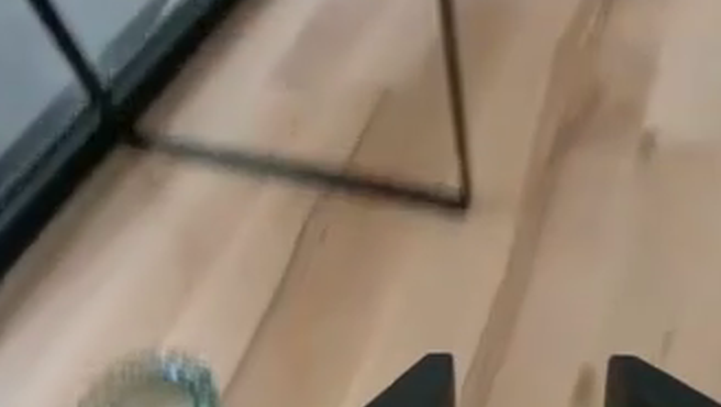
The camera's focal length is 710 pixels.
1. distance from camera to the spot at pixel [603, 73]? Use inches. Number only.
15.4
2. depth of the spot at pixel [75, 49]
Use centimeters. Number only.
38.7
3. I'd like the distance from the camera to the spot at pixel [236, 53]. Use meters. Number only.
0.457
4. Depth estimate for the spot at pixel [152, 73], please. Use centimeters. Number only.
43.8
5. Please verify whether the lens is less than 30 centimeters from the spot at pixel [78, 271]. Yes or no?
no
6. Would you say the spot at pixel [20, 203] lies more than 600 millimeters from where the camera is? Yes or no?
no
